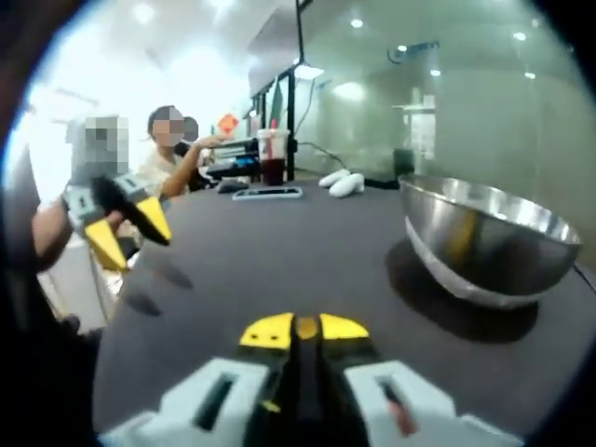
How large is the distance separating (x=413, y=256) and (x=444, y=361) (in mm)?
140

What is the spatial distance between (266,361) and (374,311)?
0.317 ft

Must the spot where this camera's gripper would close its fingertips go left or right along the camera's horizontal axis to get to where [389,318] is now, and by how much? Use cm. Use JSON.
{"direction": "right", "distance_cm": 4.9}

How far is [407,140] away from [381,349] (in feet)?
2.24

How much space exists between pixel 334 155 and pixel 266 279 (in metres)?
0.97

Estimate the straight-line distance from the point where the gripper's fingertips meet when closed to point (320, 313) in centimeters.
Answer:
0.8

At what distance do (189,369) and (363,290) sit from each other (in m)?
0.14

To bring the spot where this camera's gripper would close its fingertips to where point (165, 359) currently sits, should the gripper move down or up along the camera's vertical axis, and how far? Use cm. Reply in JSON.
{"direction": "down", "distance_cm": 2.8}

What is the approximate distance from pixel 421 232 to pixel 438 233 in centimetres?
1.8

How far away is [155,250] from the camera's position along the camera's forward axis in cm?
20.1

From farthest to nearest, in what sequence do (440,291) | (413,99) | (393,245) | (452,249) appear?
(413,99) → (393,245) → (440,291) → (452,249)

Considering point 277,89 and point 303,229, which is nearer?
point 303,229

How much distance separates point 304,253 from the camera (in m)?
0.21

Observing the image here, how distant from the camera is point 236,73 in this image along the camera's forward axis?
262.0 centimetres

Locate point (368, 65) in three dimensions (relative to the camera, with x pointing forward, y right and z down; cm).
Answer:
(60.0, 26.6, -68.6)

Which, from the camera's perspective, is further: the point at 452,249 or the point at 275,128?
the point at 275,128

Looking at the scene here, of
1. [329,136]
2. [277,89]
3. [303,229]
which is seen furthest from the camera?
[329,136]

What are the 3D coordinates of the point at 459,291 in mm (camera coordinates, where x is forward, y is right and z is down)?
(96, 103, 44)

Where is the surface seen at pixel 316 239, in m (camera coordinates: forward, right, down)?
(0.245, 0.012, 0.018)

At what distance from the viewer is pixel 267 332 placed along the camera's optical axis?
8.2cm

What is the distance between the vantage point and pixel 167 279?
150mm

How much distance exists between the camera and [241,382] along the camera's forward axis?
0.146 feet

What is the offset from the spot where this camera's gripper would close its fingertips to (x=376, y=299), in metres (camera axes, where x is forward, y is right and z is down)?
(0.013, 0.045, 0.004)

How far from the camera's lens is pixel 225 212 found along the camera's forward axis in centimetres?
34.8

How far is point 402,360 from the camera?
85mm

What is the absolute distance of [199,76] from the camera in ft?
7.84

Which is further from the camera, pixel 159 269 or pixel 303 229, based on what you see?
pixel 303 229
